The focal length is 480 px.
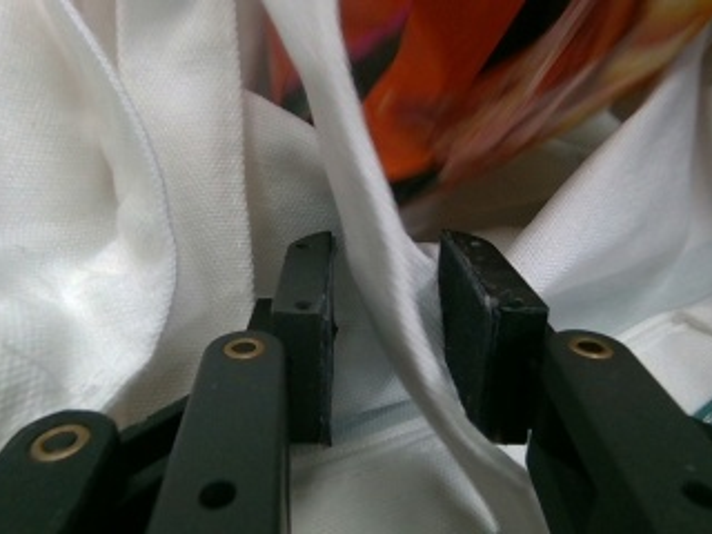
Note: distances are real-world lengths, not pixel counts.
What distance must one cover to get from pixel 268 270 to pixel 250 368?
0.05 metres

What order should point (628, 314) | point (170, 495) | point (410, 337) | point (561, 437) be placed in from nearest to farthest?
point (170, 495), point (561, 437), point (410, 337), point (628, 314)

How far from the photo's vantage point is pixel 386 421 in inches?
4.75

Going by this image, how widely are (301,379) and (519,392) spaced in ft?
0.12

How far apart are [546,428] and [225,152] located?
9.1 cm

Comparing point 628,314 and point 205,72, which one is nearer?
point 205,72

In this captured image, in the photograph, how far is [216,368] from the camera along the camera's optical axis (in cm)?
6.6

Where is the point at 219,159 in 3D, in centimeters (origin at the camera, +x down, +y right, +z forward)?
(-2.6, -3.4, 11.7)

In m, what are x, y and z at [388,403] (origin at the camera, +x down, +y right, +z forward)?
(0.033, 0.008, 0.117)

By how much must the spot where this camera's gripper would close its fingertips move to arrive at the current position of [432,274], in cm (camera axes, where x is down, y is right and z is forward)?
(0.0, 1.1, -0.6)

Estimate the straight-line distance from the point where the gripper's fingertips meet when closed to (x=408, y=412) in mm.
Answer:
37

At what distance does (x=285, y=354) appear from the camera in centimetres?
7.7

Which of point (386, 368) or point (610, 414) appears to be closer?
point (610, 414)

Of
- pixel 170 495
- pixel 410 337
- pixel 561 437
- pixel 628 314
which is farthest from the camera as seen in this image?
pixel 628 314

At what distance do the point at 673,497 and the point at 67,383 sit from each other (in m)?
0.09

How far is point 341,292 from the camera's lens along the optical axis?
112 millimetres

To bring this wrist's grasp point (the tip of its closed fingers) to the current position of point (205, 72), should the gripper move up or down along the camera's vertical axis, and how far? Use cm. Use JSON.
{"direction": "up", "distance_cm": 5.2}

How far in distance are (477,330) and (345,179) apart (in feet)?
0.12

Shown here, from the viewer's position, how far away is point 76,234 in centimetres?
10.3

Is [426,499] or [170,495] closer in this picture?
[170,495]

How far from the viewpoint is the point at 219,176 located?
0.12 metres

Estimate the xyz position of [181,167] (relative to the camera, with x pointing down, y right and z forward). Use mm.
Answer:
(-23, -41, 112)

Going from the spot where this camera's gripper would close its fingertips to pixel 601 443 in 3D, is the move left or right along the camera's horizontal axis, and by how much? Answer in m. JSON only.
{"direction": "right", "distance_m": 0.022}

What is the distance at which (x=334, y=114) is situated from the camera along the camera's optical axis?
8.7 cm

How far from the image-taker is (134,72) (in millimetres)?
122

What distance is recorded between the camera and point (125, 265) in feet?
0.33
